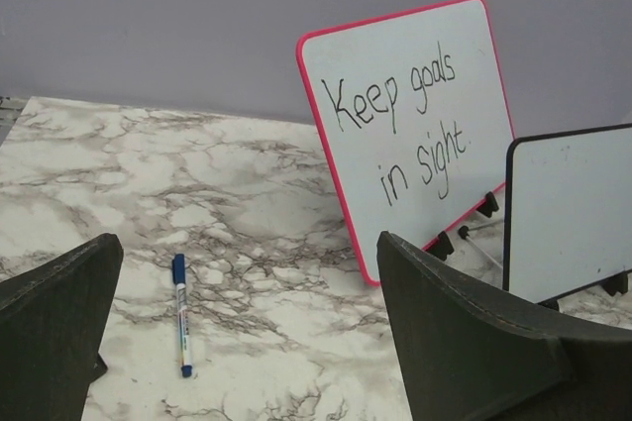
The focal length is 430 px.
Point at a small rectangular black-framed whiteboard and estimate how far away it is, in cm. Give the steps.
Pixel: (580, 172)
Opposite edges: (578, 290), (583, 130)
Size in pixels = √((583 - 578)² + (290 - 130)²) = 160 px
True size ≈ 20.7 cm
Distance from the camera = focal length · true size / size in pixels = 430 · 20.7 / 160 = 55.6 cm
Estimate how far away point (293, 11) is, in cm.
65.3
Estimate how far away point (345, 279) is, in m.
0.523
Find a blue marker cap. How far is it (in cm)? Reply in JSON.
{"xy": [178, 266], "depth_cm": 48.0}
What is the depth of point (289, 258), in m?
0.532
